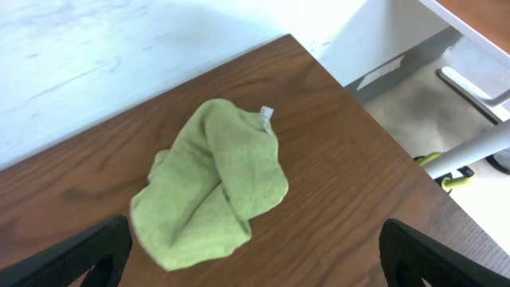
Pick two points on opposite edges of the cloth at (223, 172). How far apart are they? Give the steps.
Real size ≈ 19.0 cm
Endpoints: (150, 255), (268, 123)
Size in pixels = √((268 − 150)² + (255 − 123)²) = 177 px
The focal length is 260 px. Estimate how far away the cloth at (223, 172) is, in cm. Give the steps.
Depth = focal length × real size / size in pixels = 260 × 19.0 / 177 = 27.9 cm
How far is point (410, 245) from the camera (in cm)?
7.8
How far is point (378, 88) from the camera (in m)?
1.26
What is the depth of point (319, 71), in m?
0.40
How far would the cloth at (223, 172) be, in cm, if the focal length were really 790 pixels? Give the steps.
Depth = focal length × real size / size in pixels = 790 × 19.0 / 177 = 84.8 cm
